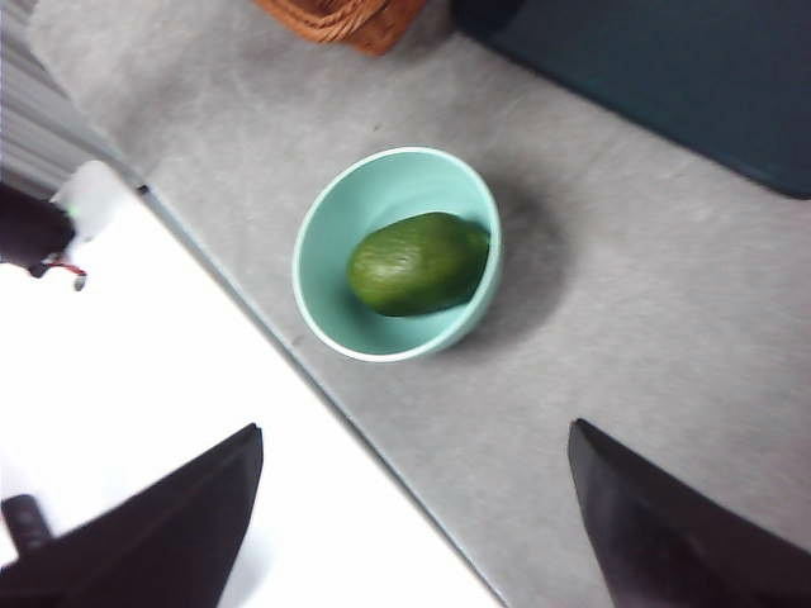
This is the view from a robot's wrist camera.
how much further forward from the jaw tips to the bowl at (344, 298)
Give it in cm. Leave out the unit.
21.7

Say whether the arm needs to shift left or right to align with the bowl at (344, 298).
left

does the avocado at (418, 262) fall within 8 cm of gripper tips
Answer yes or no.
no

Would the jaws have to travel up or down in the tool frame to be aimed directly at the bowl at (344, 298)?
down

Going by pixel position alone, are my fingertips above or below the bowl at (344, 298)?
below

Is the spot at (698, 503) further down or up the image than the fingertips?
down

